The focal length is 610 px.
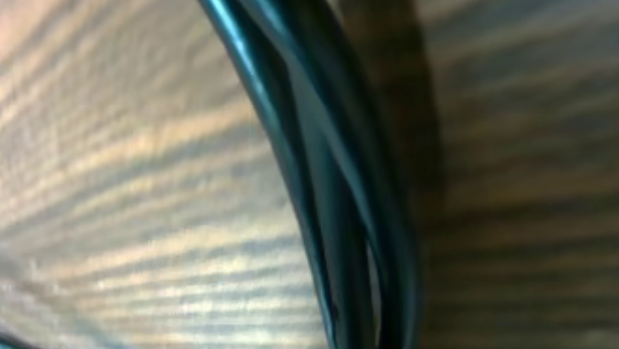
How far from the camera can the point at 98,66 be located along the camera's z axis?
8.2cm

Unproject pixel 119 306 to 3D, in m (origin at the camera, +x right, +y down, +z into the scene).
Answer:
(-0.039, 0.028, 0.130)

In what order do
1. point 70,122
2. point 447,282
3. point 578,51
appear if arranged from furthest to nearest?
1. point 70,122
2. point 447,282
3. point 578,51

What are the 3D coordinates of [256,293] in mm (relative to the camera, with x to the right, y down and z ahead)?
(-8, 19, 97)

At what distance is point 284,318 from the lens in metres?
0.096

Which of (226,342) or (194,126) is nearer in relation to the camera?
(194,126)

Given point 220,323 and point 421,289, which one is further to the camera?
point 220,323

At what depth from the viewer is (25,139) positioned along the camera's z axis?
0.346 ft

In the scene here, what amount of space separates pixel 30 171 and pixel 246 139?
0.055m

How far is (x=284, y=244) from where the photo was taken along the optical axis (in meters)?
0.084

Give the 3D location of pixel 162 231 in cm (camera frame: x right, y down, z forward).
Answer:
(-2.3, 0.9, 10.0)

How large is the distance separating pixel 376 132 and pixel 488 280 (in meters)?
0.022

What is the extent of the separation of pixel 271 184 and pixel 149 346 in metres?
0.074

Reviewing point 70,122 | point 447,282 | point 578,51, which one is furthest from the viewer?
point 70,122

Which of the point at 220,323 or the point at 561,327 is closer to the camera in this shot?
the point at 561,327

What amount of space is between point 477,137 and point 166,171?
4.8 cm

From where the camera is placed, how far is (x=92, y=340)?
0.496ft

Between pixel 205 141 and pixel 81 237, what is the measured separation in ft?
0.166

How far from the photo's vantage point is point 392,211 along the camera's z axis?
64 millimetres

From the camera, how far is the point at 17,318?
0.568ft

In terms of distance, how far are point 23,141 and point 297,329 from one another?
0.182 feet

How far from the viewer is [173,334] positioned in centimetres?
12.4

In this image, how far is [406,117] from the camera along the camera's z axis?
0.198ft
